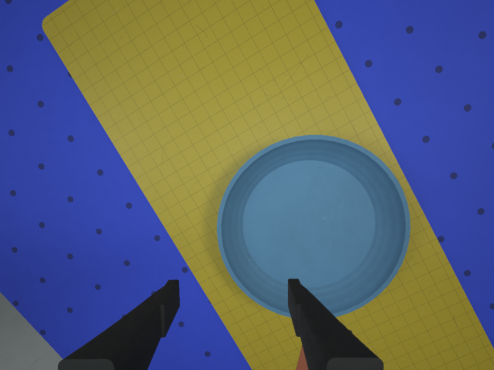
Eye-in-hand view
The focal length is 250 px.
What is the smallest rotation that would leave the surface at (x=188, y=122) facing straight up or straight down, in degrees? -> 0°
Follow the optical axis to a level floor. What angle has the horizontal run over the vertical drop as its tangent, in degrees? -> 8°
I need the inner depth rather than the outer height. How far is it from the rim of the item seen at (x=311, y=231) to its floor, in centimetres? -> 2.1 cm
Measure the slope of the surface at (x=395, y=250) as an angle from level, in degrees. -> 51°
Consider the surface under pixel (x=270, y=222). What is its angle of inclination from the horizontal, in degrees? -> 0°
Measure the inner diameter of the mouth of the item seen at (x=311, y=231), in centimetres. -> 19.0 cm
